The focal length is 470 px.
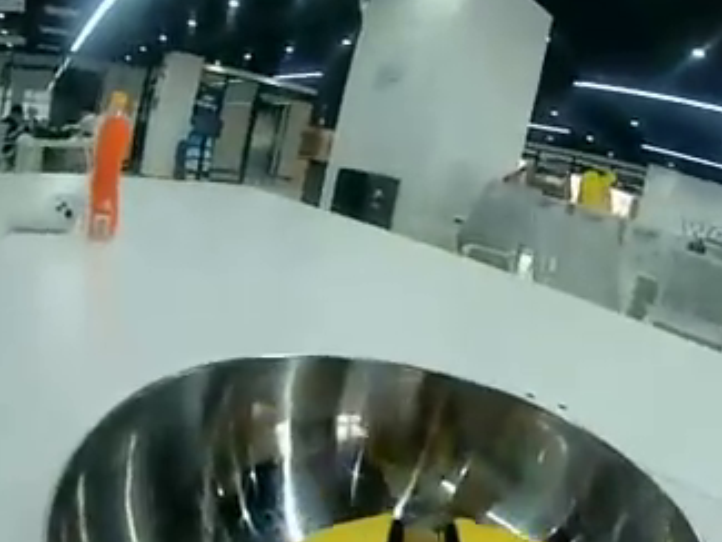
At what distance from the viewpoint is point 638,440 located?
0.360 meters

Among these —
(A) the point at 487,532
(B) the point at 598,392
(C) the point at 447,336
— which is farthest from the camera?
(C) the point at 447,336

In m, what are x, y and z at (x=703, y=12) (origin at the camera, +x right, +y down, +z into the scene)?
(2.551, -2.108, 2.505)

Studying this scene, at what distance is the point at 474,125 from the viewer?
10.237 feet

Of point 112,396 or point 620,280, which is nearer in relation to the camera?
point 112,396

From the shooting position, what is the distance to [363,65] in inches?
133.72

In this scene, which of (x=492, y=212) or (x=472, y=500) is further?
(x=492, y=212)

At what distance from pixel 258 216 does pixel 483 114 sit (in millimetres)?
2446

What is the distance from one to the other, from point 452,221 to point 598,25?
247.7 cm

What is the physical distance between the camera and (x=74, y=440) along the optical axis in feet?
0.791

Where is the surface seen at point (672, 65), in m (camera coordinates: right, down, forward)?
(2.973, -2.116, 3.555)

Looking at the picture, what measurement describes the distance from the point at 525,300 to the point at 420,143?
2.328 metres

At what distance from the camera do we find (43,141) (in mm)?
4848

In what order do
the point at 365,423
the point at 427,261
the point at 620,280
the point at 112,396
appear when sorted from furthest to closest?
the point at 620,280, the point at 427,261, the point at 112,396, the point at 365,423

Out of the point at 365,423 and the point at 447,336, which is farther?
the point at 447,336

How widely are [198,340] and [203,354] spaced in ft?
0.092

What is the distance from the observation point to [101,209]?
0.666m

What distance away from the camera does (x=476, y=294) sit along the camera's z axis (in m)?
0.828

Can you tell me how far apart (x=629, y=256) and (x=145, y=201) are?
6.927 feet

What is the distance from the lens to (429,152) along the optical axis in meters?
2.955

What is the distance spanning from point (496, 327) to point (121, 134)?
2.127ft

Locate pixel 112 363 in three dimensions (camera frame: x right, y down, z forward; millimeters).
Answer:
(-210, 72, 346)

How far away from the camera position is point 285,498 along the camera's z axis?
0.562 feet
